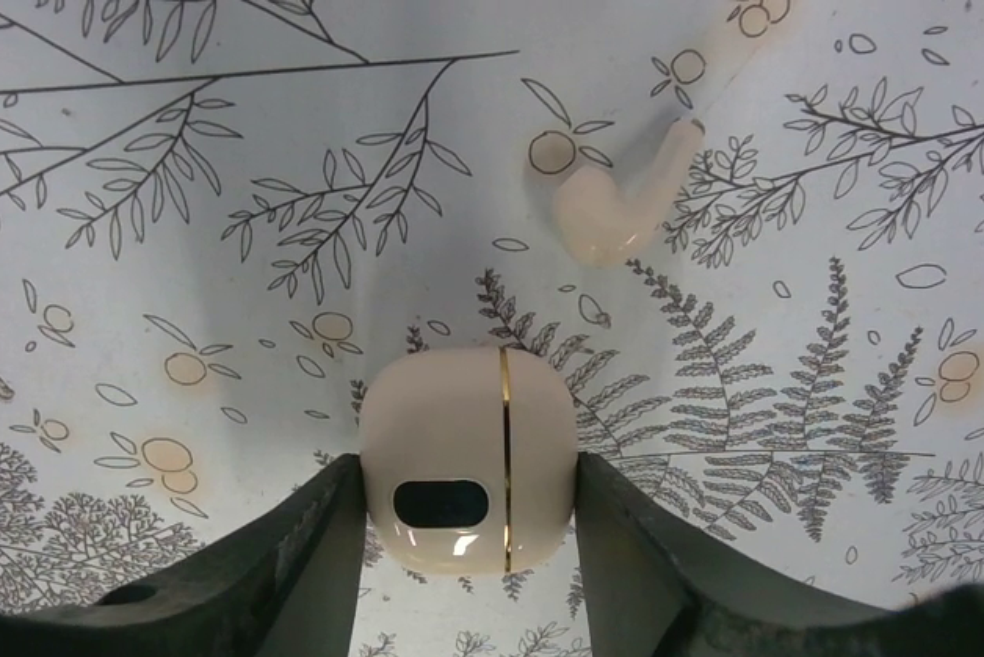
How wide should I open the fingers to get around the charging case in cm? Tell me briefly.
Answer: Maybe 4.3 centimeters.
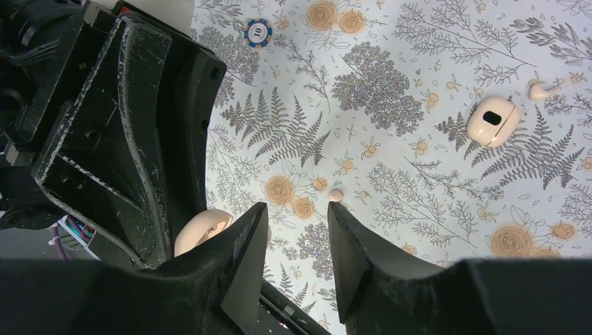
How wide should I open the fingers to get around the blue poker chip in cm? Tell me briefly.
Answer: Maybe 4.0 centimeters.
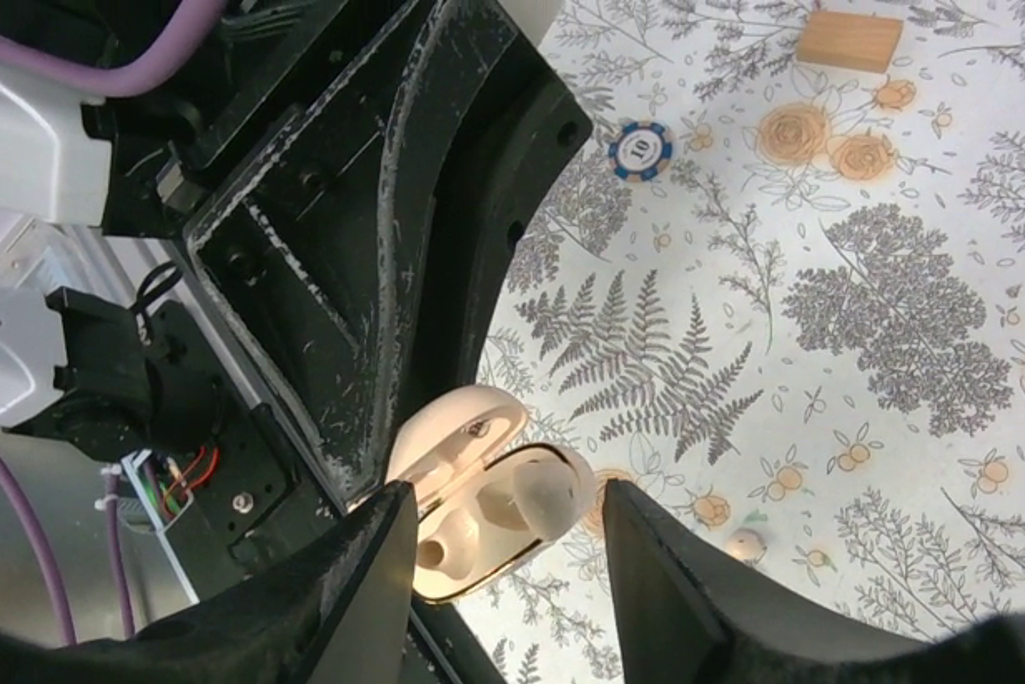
How wide should I open the fingers to get around the earbud at column 543, row 481 in cm? Tell me briefly.
Answer: Maybe 1.4 centimeters.
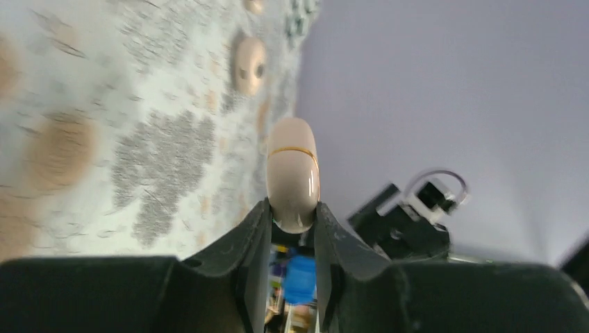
How wide should I open the fingers to get around the small pale earbud at column 293, row 164 in cm? Tell me briefly.
Answer: Maybe 2.3 centimeters.
